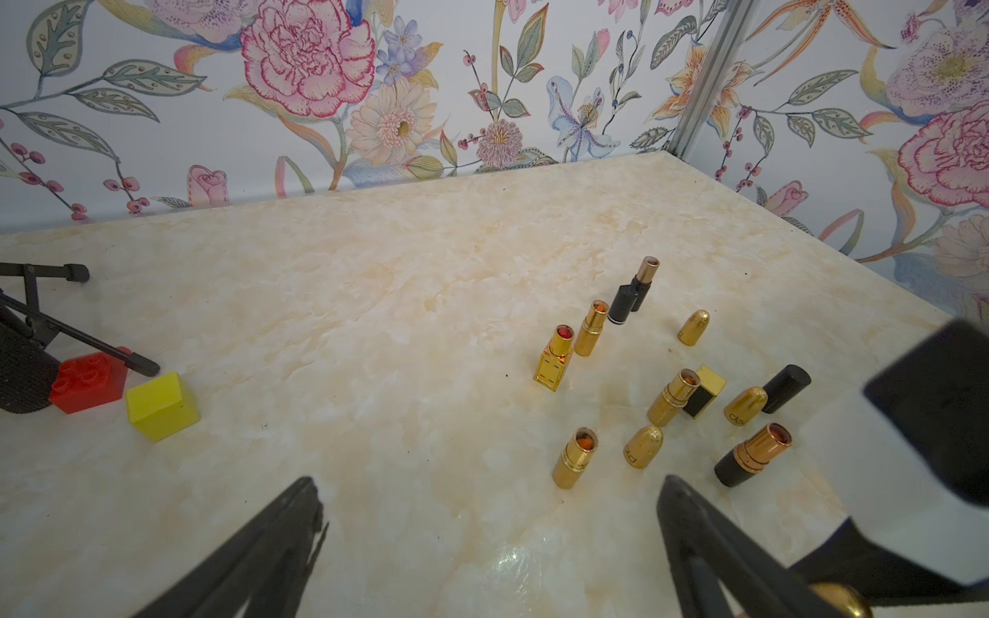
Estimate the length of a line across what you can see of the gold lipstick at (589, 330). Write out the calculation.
True size ≈ 5.8 cm
Endpoints: (578, 354), (604, 301)
Size in the image = √((604 − 578)² + (354 − 301)²) = 59 px
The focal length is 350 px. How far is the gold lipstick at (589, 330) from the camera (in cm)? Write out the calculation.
Depth = focal length × true size / size in the image = 350 × 5.8 / 59 = 34.4 cm
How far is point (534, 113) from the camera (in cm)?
63.1
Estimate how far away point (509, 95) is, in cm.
58.9
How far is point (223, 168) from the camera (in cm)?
47.8
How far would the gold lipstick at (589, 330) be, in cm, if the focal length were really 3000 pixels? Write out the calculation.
Depth = focal length × true size / size in the image = 3000 × 5.8 / 59 = 294.9 cm
